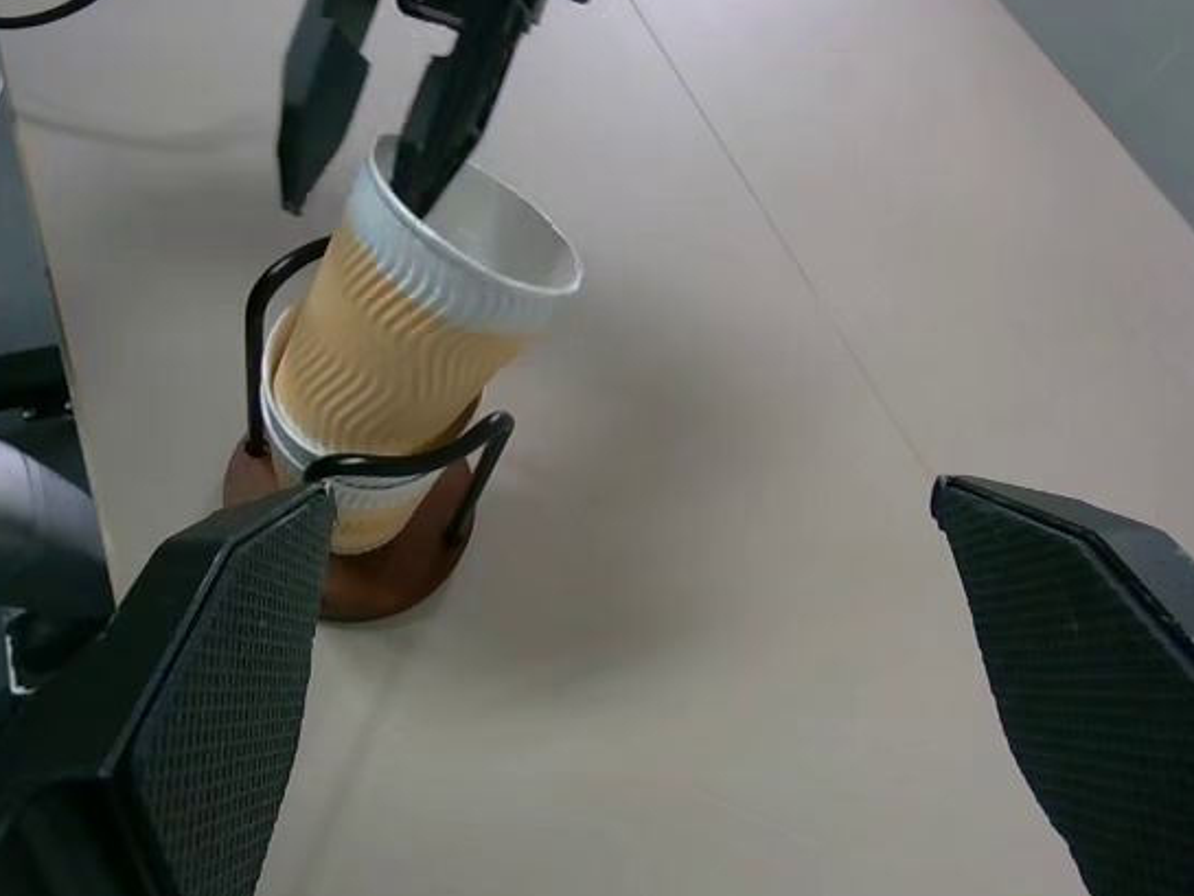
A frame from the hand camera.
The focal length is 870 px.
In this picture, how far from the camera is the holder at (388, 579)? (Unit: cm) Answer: 34.7 cm
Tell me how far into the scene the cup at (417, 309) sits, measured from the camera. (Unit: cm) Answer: 23.0 cm
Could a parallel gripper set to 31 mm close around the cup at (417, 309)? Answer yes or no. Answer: no
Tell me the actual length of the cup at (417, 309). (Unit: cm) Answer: 9.4 cm
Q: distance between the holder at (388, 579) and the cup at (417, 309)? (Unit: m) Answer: 0.154 m
